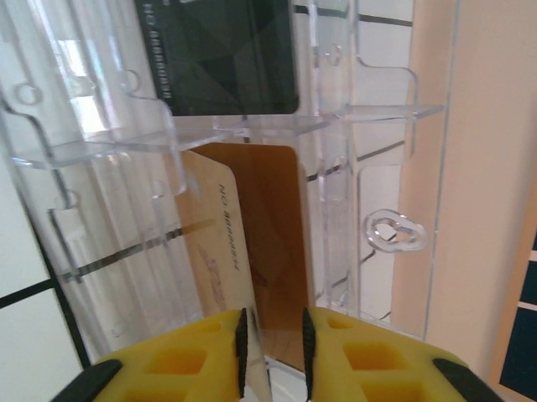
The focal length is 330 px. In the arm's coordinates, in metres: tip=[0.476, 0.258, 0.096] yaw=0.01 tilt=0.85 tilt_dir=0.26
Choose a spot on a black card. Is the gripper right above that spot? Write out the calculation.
Black card: at (226, 51)
Where the gripper would land: (226, 299)
Offset right in the image ≈ 0.004 m
Offset up in the image ≈ 0.074 m
Image right, in the arm's axes = (cos(yaw), sin(yaw)) = (cos(0.01), sin(0.01)) = (1.000, 0.010)
Image up, in the arm's axes = (-sin(yaw), cos(yaw)) = (-0.010, 1.000)
Move = offset right * image right + offset up * image up = 0.004 * (1.000, 0.010) + 0.074 * (-0.010, 1.000) = (0.003, 0.074) m
Target = tip + move = (0.476, 0.258) + (0.003, 0.074) = (0.479, 0.332) m
Distance to move = sqrt(0.003^2 + 0.074^2) = 0.074 m
Lined up (within 0.02 m)? 0.074 >= 0.02, so no
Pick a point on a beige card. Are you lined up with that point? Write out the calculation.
Beige card: at (213, 243)
Where the gripper would land: (226, 299)
Offset right in the image ≈ 0.004 m
Offset up in the image ≈ 0.016 m
Image right, in the arm's axes = (cos(yaw), sin(yaw)) = (cos(0.01), sin(0.01)) = (1.000, 0.010)
Image up, in the arm's axes = (-sin(yaw), cos(yaw)) = (-0.010, 1.000)
Move = offset right * image right + offset up * image up = 0.004 * (1.000, 0.010) + 0.016 * (-0.010, 1.000) = (0.004, 0.016) m
Target = tip + move = (0.476, 0.258) + (0.004, 0.016) = (0.480, 0.274) m
Distance to move = sqrt(0.004^2 + 0.016^2) = 0.016 m
Lined up (within 0.02 m)? 0.016 < 0.02, so yes
